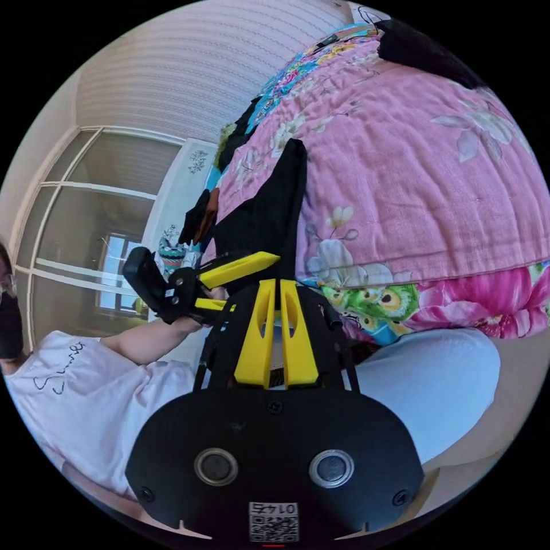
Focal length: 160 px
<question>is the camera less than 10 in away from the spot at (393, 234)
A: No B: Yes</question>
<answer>B</answer>
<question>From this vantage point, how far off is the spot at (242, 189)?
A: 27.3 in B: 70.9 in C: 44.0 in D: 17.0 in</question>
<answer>A</answer>
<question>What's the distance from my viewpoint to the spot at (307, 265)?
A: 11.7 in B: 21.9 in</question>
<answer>A</answer>
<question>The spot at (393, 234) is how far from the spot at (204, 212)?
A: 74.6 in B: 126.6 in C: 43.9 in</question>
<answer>C</answer>
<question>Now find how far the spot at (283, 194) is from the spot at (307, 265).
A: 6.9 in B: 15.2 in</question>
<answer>A</answer>
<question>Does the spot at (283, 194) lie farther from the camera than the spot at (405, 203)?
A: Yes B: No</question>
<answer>A</answer>
